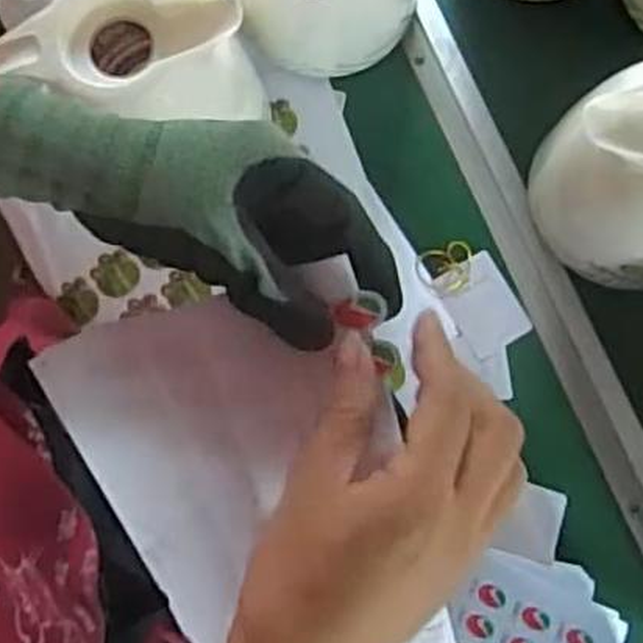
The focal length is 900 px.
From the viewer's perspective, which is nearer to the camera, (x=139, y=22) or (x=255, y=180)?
(x=255, y=180)

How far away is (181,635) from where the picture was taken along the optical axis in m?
0.49

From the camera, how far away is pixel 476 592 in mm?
685

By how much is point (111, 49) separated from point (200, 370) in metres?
0.26

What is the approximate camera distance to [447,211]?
77.9 centimetres

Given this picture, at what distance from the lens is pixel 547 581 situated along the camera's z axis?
0.69 meters

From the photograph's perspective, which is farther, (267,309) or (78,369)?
(78,369)

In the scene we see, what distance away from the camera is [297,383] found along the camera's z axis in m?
0.40

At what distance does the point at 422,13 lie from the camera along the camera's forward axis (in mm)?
717

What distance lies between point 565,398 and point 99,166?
45.3 centimetres

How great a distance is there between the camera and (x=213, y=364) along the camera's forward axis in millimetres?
405

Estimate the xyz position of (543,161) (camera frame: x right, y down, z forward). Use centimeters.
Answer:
(16.6, -12.0, 66.0)

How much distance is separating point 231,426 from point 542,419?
1.159 ft

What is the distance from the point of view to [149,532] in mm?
469

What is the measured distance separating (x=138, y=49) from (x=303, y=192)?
0.24m

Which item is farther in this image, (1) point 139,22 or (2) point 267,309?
(1) point 139,22

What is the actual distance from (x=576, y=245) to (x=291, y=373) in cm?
33.2

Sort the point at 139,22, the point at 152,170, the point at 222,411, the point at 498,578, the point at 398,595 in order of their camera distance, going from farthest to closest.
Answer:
the point at 498,578 → the point at 139,22 → the point at 222,411 → the point at 152,170 → the point at 398,595

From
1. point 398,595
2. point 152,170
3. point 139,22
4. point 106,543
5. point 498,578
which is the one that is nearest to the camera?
point 398,595

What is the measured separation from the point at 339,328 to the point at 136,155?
11.2 centimetres

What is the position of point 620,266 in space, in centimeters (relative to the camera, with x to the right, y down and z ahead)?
(20.7, -4.0, 62.6)

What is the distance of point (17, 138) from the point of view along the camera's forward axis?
0.36 metres

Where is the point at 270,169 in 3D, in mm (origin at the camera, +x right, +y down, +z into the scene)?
(-21, -65, 375)
